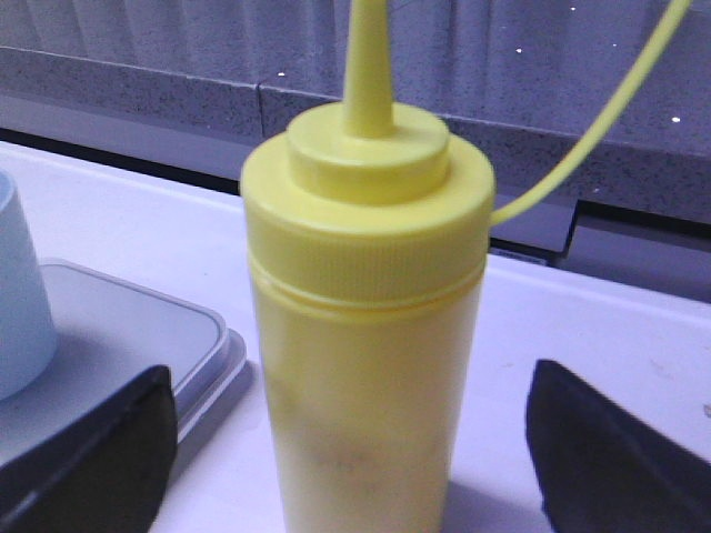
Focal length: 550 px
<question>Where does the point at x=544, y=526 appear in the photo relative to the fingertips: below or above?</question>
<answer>Below.</answer>
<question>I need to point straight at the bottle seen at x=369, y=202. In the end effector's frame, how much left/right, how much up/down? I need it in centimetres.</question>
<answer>Right 0.1 cm; up 4.0 cm.</answer>
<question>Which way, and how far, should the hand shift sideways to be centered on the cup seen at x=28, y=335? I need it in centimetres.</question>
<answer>Left 13.9 cm.</answer>
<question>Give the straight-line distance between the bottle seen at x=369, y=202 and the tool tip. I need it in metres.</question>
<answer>0.043 m.</answer>
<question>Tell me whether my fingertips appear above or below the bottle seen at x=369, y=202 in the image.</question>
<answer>Below.</answer>
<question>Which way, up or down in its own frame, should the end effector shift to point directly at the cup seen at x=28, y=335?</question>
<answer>Down.</answer>
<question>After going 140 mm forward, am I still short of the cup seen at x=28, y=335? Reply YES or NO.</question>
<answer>NO.</answer>
